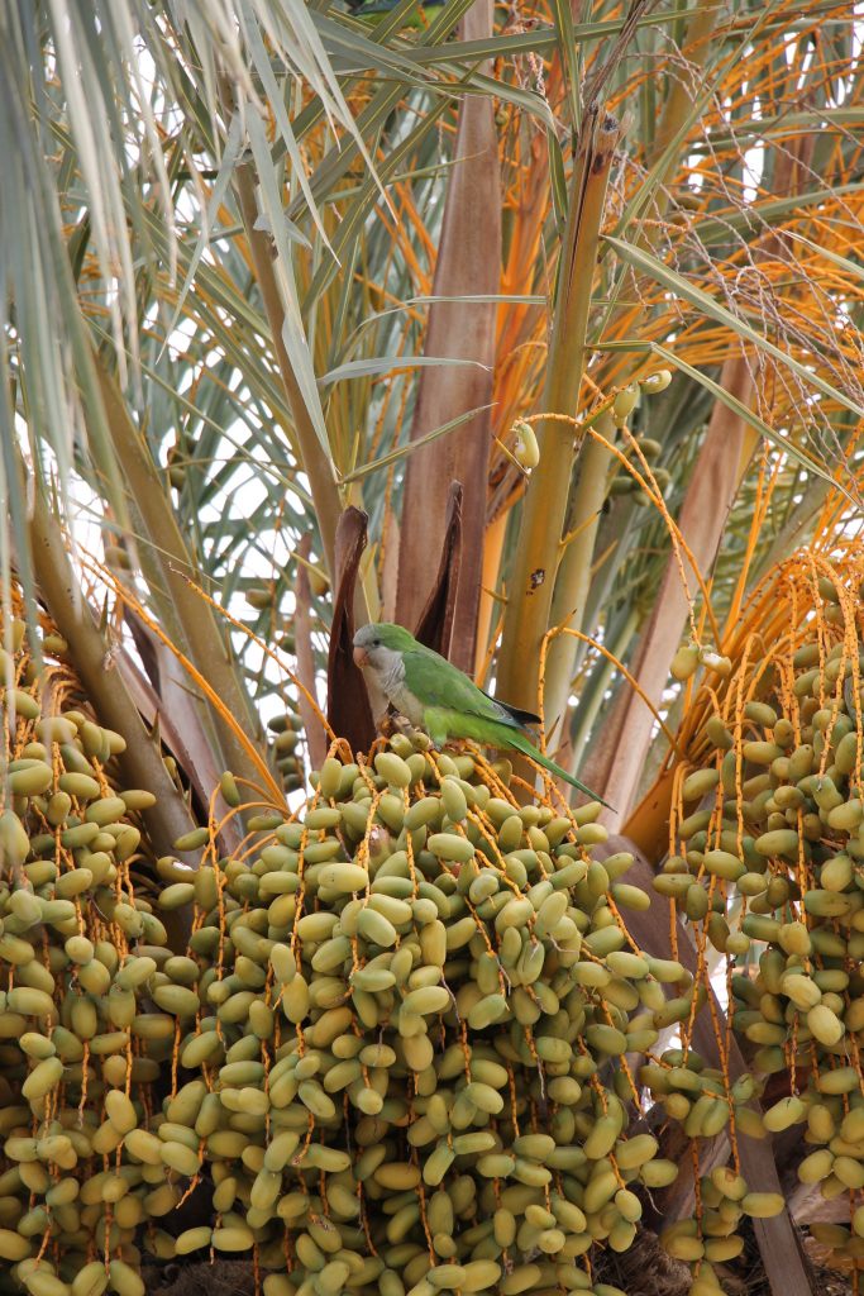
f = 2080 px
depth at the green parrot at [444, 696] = 1.93m
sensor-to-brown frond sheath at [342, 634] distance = 1.93m
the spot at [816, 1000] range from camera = 1.69m
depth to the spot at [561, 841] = 1.80m
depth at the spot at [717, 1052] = 1.91m
